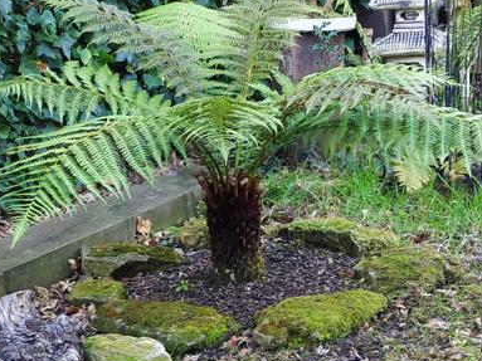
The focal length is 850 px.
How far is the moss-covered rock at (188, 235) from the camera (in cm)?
344.7
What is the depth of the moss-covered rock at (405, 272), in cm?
293.4
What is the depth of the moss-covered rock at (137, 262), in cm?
313.9
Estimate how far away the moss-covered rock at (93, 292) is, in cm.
287.3
